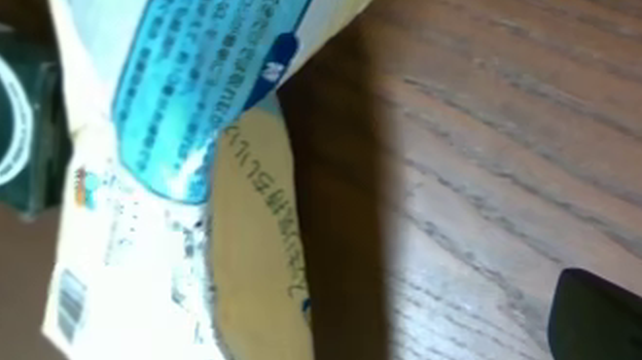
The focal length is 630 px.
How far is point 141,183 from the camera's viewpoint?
0.133 metres

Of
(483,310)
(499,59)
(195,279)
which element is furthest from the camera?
(483,310)

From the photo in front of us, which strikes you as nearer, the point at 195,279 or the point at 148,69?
the point at 148,69

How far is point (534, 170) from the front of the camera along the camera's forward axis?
176mm

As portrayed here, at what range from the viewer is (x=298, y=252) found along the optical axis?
192mm

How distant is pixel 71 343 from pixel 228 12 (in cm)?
14.7

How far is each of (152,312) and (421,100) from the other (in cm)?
9.4

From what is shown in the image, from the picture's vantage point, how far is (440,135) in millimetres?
183

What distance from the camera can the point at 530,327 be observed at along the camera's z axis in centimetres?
18.9

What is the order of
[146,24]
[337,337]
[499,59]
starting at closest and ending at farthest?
[146,24] < [499,59] < [337,337]

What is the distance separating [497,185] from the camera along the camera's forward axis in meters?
0.181

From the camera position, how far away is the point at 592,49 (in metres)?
0.163

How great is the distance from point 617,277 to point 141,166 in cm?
12.3

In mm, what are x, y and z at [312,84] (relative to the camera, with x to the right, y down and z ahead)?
(-3, -29, 194)

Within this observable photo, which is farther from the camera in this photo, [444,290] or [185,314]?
[444,290]

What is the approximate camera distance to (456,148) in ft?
0.598

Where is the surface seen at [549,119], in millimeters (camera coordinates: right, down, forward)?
(57, -16, 172)

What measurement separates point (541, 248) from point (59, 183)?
16.7cm

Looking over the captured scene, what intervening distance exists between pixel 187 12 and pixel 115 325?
0.361 feet

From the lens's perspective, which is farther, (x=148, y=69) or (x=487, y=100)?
(x=487, y=100)

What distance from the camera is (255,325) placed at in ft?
0.541

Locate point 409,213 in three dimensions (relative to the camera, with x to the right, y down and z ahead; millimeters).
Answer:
(25, 9, 193)

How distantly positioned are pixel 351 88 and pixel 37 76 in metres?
0.112
